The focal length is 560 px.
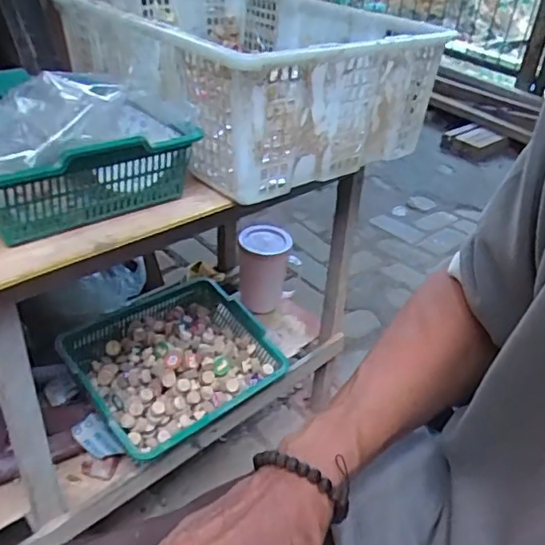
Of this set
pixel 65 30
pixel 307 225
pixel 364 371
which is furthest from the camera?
pixel 307 225

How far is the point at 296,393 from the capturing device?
114.6 cm

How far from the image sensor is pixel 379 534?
0.381 m

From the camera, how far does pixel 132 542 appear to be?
455 mm

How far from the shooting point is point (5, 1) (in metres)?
0.768

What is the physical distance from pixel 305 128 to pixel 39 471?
1.608ft

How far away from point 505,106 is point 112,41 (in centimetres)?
219.2

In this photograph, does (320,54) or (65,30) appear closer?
(320,54)

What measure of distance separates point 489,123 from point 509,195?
95.64 inches

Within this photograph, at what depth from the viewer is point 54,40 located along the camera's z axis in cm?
81.2

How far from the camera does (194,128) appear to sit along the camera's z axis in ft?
1.956

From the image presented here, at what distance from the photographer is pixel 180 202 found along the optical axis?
619 mm

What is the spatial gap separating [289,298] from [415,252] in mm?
740

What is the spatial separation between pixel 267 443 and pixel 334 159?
61.8cm

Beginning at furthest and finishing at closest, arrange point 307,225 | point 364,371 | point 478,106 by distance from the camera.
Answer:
point 478,106 > point 307,225 > point 364,371

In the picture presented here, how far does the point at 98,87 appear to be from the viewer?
66.4 cm

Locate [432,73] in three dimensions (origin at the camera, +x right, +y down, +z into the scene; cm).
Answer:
(20.9, -26.0, 71.6)

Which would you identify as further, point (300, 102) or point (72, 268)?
point (300, 102)

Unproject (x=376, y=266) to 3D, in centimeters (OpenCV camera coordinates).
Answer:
(30.6, -1.8, 162.9)

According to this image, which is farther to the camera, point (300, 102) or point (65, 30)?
point (65, 30)

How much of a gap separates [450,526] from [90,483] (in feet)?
1.917

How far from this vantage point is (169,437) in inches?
30.68

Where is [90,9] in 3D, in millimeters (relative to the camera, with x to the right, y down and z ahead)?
(-232, -338, 720)
